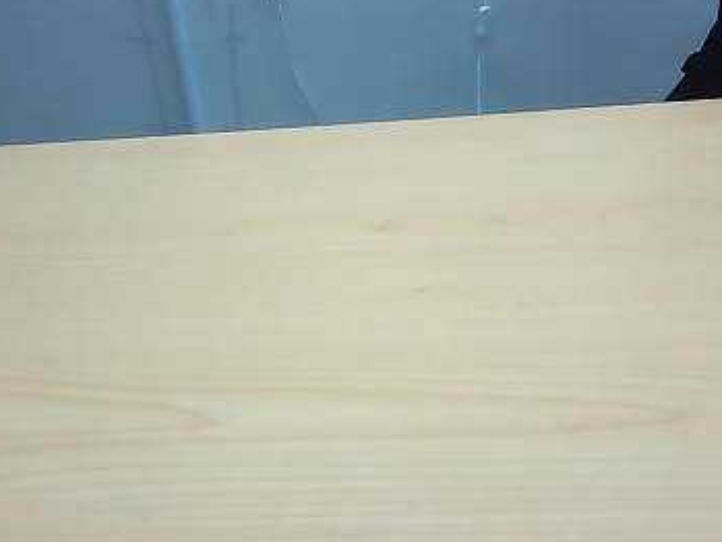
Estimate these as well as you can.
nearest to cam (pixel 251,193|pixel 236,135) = Pixel 251,193
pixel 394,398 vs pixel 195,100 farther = Pixel 195,100
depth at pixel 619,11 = 1.723 meters
